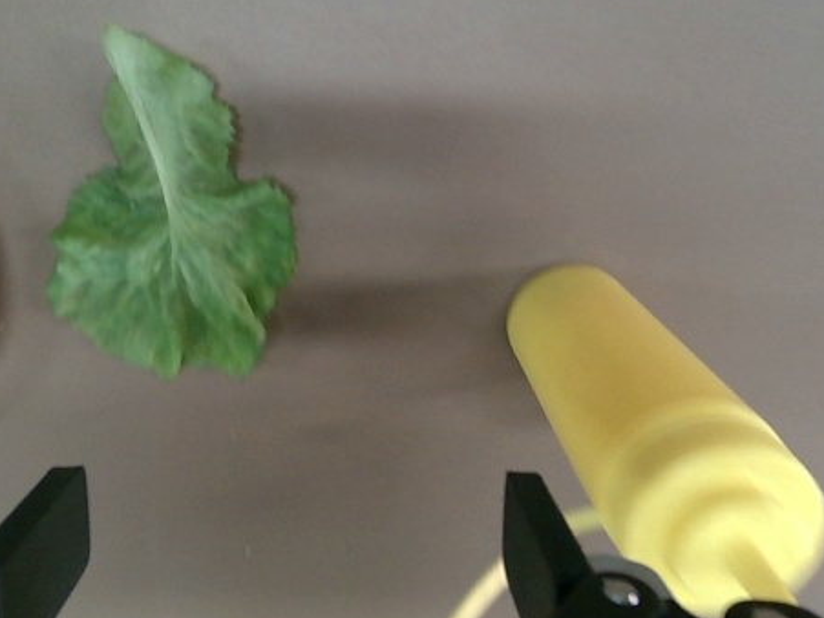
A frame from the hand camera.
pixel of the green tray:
not in frame
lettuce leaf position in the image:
(172, 240)
